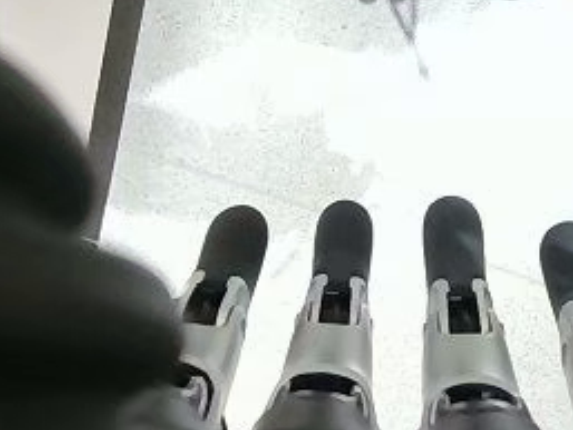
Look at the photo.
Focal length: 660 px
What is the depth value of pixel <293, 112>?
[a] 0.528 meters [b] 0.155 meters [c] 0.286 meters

a

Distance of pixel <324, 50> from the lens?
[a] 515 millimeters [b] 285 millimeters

a

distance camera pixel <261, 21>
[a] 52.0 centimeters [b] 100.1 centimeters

a

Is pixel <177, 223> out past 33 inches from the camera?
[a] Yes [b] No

b

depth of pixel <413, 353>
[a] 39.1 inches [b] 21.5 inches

b

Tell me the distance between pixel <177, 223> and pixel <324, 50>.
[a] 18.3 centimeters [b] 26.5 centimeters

a

